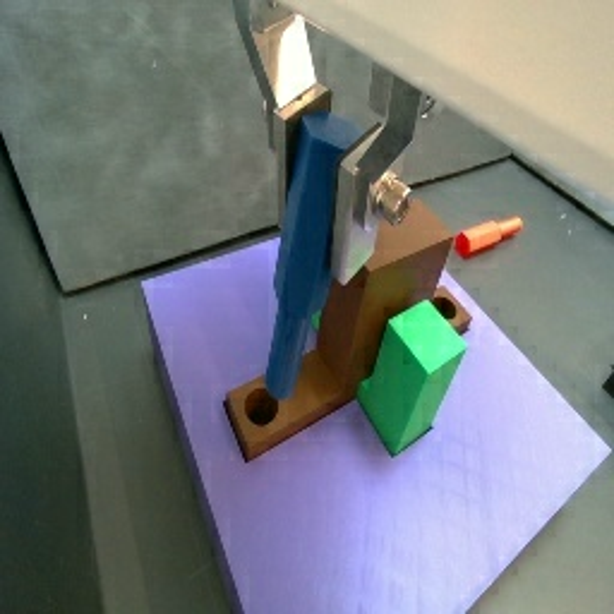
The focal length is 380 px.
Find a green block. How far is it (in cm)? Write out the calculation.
Position in the image: (418, 358)
Endpoints: (378, 363), (446, 394)
Apparent size = sqrt((446 - 378)^2 + (394 - 363)^2) = 75 px
Physical size ≈ 3.8 cm
Distance from the camera = focal length * physical size / apparent size = 380 * 3.8 / 75 = 19.3 cm
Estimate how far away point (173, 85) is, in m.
0.36
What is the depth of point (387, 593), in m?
0.17
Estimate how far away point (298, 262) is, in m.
0.14
